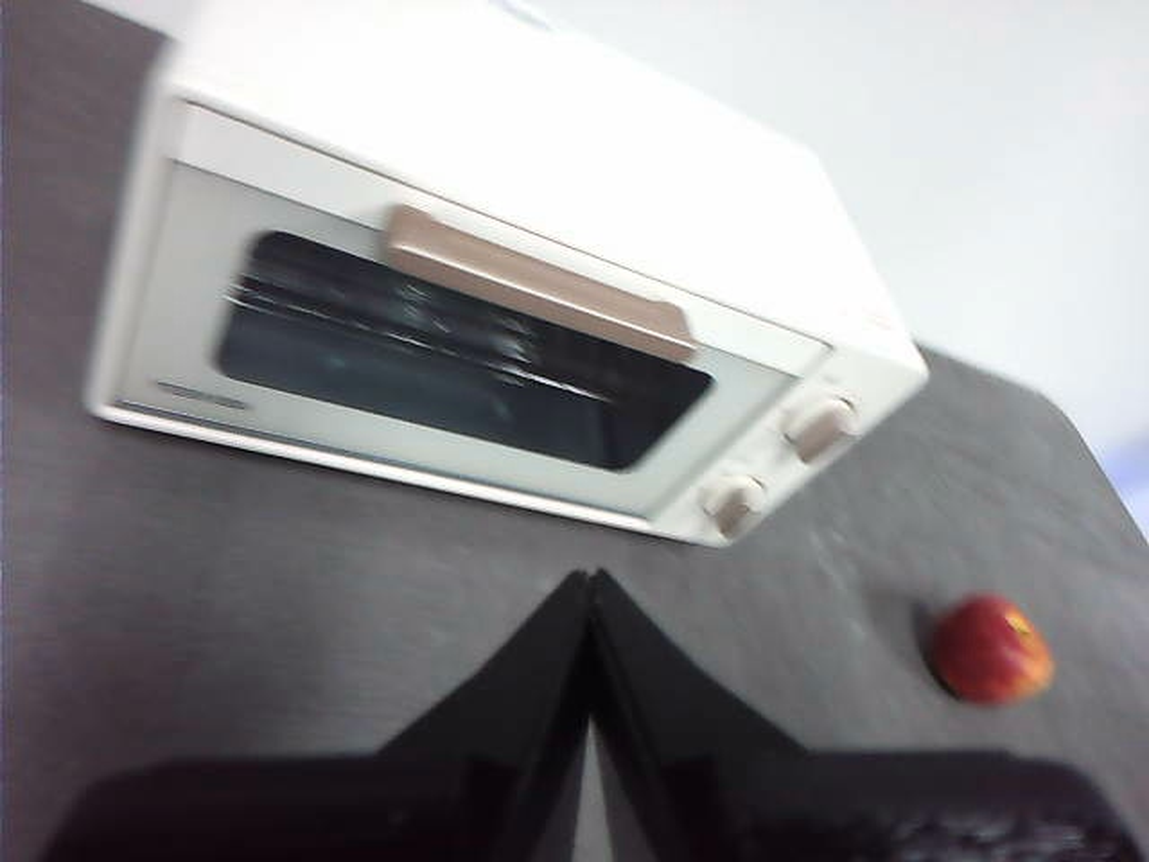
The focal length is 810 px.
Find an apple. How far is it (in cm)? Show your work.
Location: (991, 656)
Edges: (945, 683), (1033, 625)
Size in pixels = √((1033 - 945)² + (683 - 625)²) = 105 px
Real size ≈ 7.4 cm
Depth = focal length · real size / size in pixels = 810 · 7.4 / 105 = 57.1 cm
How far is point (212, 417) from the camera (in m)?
0.39
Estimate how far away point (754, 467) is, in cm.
46.1
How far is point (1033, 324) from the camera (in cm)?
97.5
